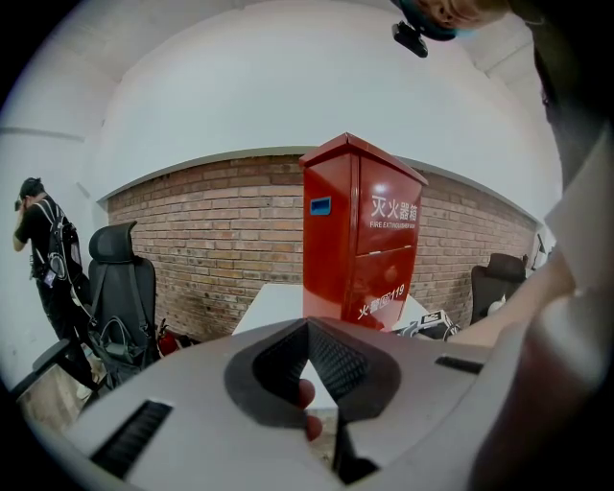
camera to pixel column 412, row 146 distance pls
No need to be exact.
51 cm
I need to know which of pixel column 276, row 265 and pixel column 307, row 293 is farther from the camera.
Pixel column 276, row 265
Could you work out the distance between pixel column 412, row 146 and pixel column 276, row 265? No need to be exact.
92 cm
